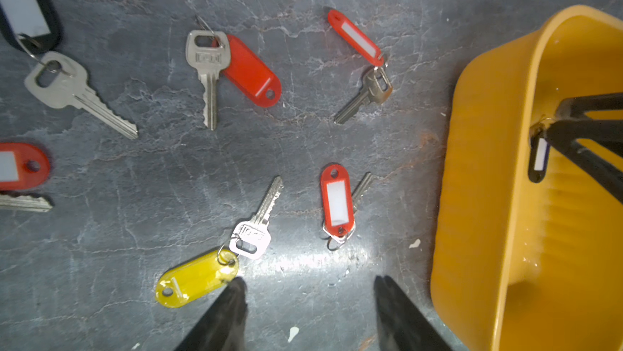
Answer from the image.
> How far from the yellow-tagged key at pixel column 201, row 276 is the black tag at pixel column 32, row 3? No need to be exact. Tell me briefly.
roughly 16 centimeters
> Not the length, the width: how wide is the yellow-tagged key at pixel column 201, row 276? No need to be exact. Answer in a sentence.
My estimate is 2 centimeters.
